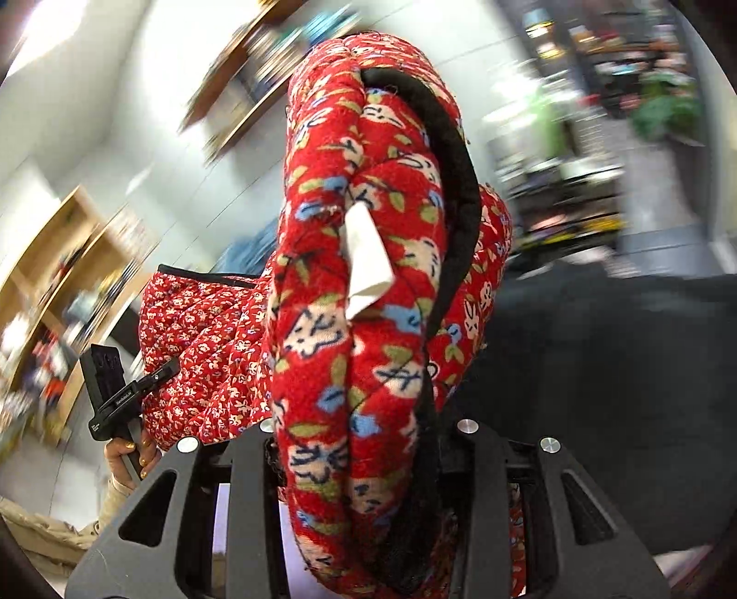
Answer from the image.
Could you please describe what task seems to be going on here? Two grippers seem to be holding up a red floral quilted cloth item, perhaps to fold or arrange it.
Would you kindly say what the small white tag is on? On the patterned quilted fabric
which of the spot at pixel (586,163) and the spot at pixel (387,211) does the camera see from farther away The spot at pixel (586,163) lies farther out.
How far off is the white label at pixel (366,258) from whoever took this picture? I'd say 0.063 meters.
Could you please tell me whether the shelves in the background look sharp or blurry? The shelves in the background look blurry.
